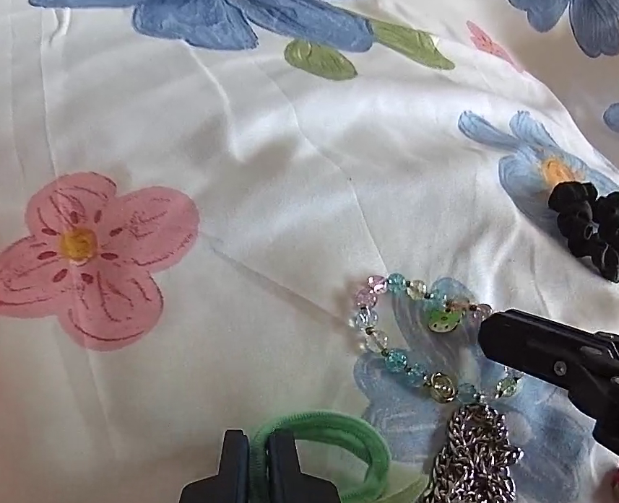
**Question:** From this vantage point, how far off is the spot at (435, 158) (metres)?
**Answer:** Close to 0.237 metres.

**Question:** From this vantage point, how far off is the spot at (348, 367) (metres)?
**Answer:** Close to 0.148 metres.

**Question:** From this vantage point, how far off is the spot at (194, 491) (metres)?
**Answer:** Close to 0.085 metres.

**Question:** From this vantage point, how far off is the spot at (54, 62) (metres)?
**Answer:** Close to 0.207 metres.

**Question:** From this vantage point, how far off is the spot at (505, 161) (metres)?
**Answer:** Close to 0.258 metres.

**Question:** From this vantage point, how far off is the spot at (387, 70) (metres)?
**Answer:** Close to 0.298 metres.

